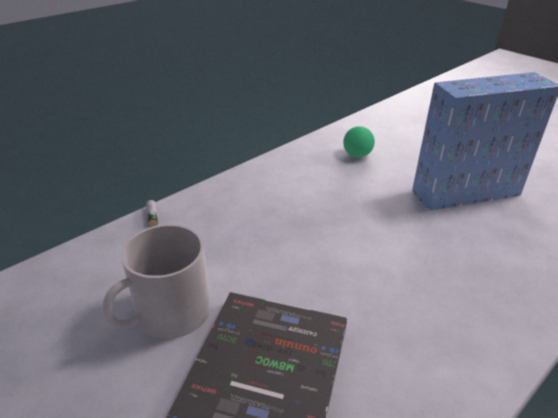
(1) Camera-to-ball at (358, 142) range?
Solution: Looks like 83.4 cm.
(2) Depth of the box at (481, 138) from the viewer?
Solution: It's about 68.2 cm away.
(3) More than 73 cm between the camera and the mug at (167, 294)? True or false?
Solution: False.
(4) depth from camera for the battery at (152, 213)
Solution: The depth is 71.0 cm.
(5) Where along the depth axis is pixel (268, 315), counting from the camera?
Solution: About 55.1 cm from the camera.
